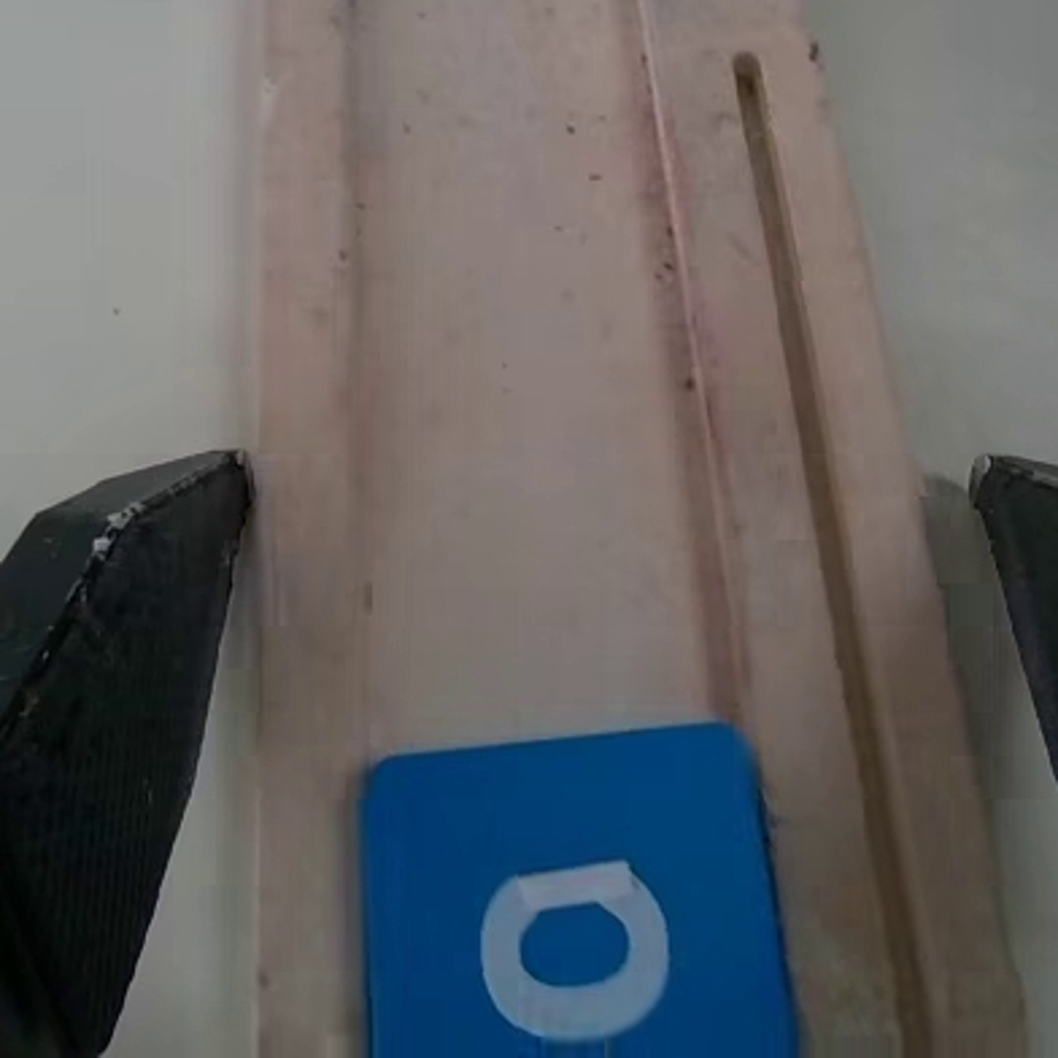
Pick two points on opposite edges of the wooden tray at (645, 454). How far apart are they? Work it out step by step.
Actual size ≈ 5.9 cm
Opposite edges: (260, 454), (905, 454)
Size in the image = 905 - 260 = 645 px
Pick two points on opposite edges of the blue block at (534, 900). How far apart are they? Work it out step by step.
Actual size ≈ 3.2 cm
Opposite edges: (367, 908), (774, 889)
Size in the image = √((774 - 367)² + (908 - 889)²) = 407 px
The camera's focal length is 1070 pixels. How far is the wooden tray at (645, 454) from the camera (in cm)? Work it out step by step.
Depth = focal length · actual size / size in the image = 1070 · 5.9 / 645 = 9.8 cm
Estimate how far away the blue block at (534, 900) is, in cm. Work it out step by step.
Depth = focal length · actual size / size in the image = 1070 · 3.2 / 407 = 8.4 cm
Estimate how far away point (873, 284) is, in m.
0.111
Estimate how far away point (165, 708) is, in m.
0.080
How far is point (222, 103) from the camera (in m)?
0.116
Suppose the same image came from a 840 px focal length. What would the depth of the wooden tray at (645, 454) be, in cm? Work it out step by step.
Depth = focal length · actual size / size in the image = 840 · 5.9 / 645 = 7.7 cm
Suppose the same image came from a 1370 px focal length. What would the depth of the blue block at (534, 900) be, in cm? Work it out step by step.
Depth = focal length · actual size / size in the image = 1370 · 3.2 / 407 = 10.8 cm
